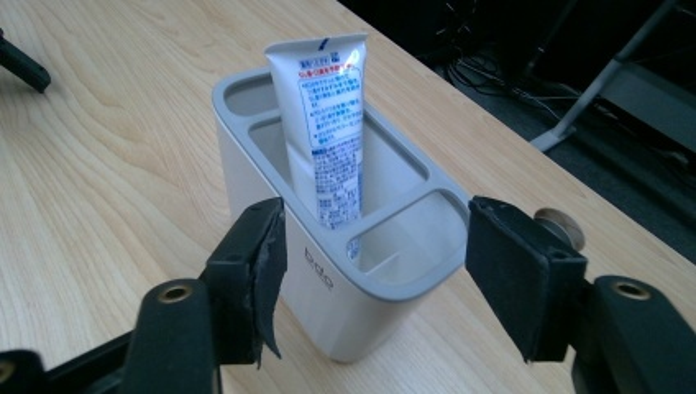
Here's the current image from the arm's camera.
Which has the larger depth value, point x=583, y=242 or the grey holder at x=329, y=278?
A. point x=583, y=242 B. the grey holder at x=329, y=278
A.

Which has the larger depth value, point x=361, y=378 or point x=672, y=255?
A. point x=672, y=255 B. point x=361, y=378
A.

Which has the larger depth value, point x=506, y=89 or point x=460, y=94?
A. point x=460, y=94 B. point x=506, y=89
B.

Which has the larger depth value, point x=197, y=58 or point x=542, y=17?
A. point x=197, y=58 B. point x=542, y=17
B.

